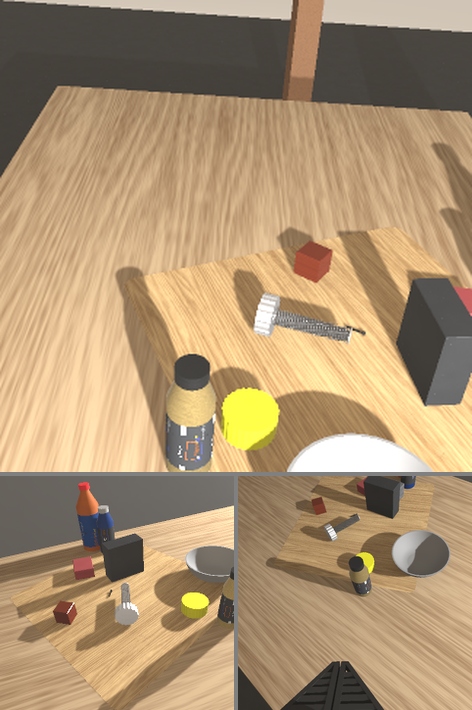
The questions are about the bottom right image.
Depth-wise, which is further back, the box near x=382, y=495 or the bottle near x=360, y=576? That would be the box.
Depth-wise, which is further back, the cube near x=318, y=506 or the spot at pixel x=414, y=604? That would be the cube near x=318, y=506.
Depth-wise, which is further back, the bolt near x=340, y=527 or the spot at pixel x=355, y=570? That would be the bolt near x=340, y=527.
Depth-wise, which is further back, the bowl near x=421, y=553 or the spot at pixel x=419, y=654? That would be the bowl near x=421, y=553.
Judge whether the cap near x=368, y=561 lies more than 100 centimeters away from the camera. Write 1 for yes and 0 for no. 0
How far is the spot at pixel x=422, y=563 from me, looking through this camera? Depth: 479 millimeters.
